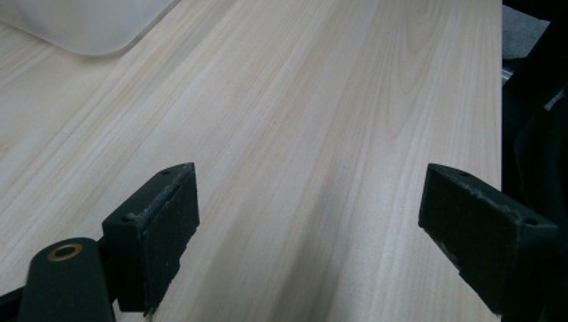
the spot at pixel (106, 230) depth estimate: 6.2 centimeters
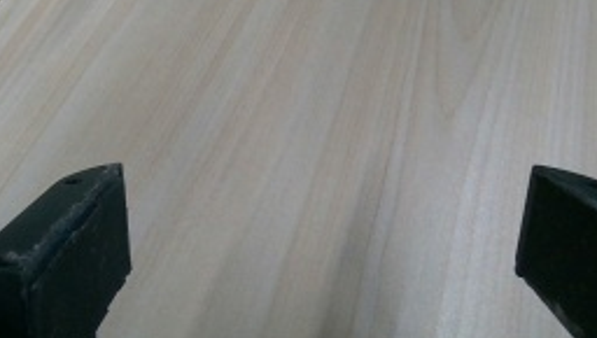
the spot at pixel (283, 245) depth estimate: 14.7 centimeters
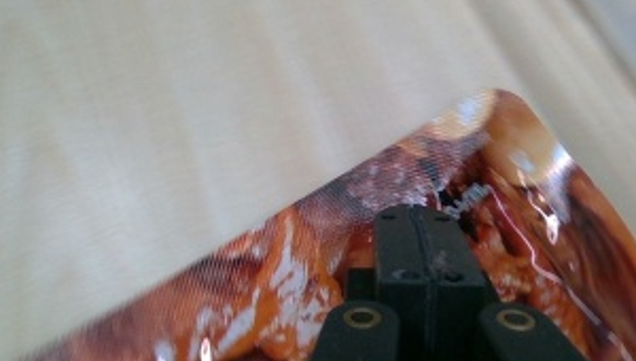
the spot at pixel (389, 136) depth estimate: 12.6 centimeters
